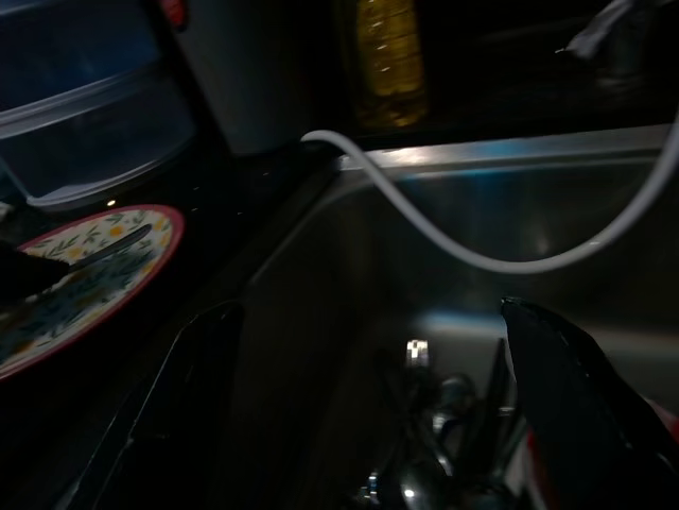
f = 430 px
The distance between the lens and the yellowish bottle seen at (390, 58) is 40.3 centimeters.
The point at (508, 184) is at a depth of 35.9 centimeters.
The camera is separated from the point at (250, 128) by 45.0 centimeters.
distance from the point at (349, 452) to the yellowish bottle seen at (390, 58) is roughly 35.6 centimeters
